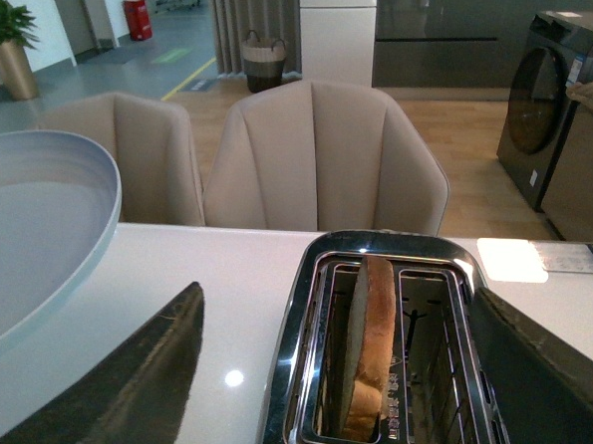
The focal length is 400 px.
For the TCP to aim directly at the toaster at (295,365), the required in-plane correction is 0.014m to the left and 0.145m down.
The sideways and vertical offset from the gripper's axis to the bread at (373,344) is 0.031m to the right and 0.108m down.
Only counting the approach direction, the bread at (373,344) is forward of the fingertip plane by 0.079m.
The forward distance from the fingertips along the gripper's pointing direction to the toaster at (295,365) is 0.094m.
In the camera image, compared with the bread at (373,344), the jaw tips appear higher.
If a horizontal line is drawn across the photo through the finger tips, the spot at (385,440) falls below it.
